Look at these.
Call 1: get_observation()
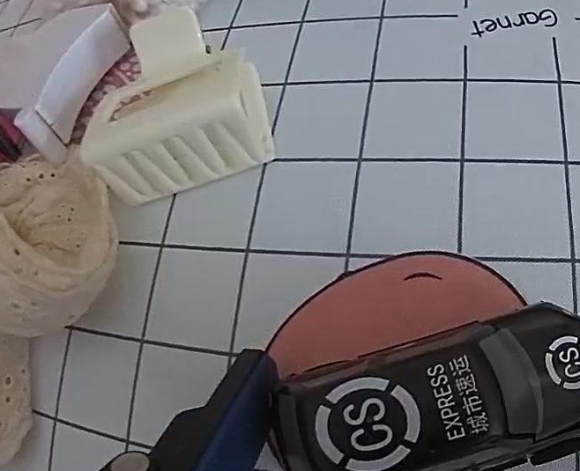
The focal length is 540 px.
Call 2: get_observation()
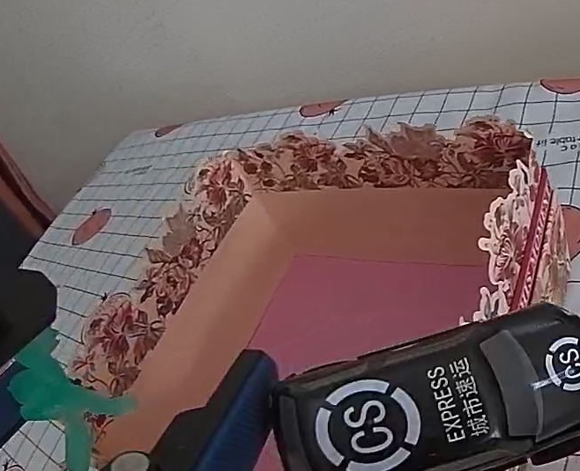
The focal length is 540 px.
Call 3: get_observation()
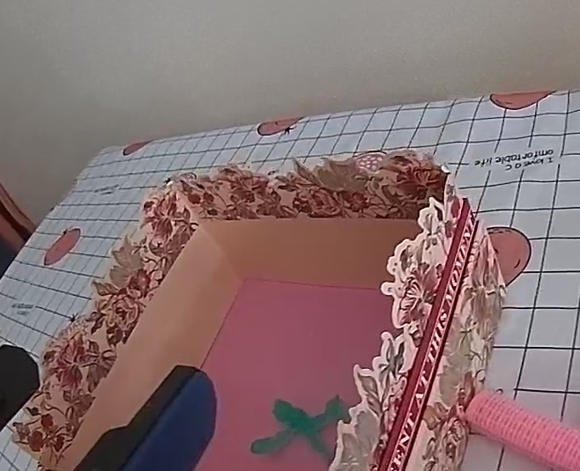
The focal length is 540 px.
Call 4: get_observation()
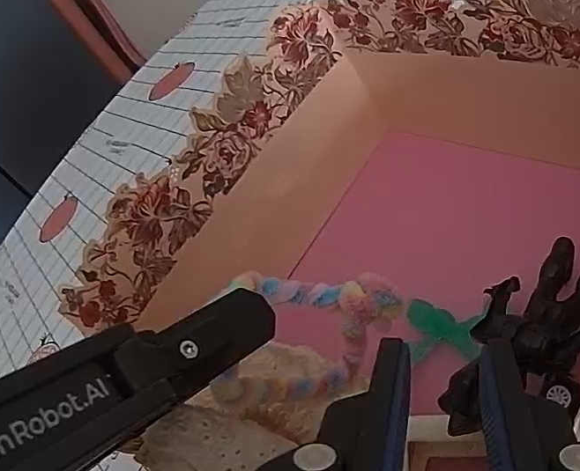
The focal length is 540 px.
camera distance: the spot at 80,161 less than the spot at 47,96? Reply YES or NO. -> YES.
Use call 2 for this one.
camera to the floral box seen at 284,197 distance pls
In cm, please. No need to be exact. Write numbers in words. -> Forty centimetres.
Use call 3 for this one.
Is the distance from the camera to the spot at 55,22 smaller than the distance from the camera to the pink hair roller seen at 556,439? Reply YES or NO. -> NO.
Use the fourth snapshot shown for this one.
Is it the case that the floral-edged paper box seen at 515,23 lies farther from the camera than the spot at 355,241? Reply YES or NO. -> NO.
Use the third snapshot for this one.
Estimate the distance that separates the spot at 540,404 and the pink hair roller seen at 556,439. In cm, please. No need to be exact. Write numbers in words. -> Four centimetres.
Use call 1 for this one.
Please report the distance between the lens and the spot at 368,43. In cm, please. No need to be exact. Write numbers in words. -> Seventeen centimetres.
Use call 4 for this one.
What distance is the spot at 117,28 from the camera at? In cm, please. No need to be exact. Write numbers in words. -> One hundred fifty-two centimetres.
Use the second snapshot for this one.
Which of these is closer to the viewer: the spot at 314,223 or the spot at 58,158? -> The spot at 314,223.
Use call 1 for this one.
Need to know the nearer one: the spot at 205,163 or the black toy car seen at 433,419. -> The black toy car seen at 433,419.
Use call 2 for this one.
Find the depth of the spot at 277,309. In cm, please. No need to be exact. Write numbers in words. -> Forty-two centimetres.
